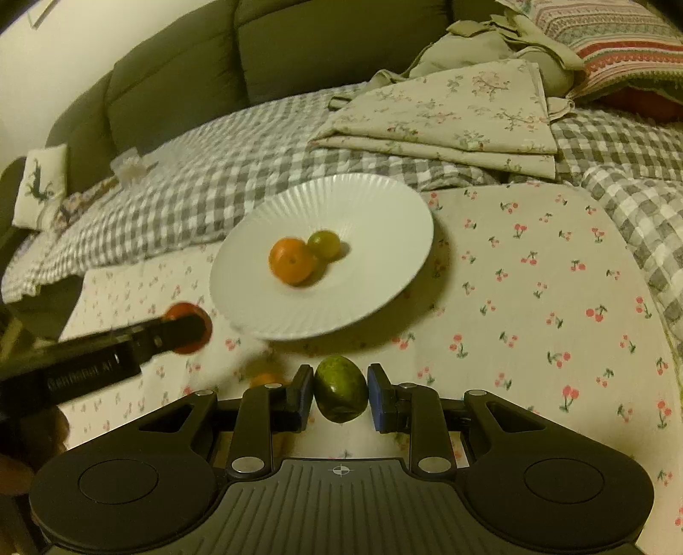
Between the surface at x=345, y=273 and the surface at x=587, y=314, the one closer to the camera is the surface at x=587, y=314.
In this photo, of the surface at x=583, y=387 and the surface at x=250, y=251, the more distant one is the surface at x=250, y=251.
The distance between the lens and the surface at x=564, y=140 is 0.28 metres.
The camera's distance to the surface at x=404, y=187 comes out to 0.29 metres.
The surface at x=467, y=175 is at a depth of 0.30 metres.
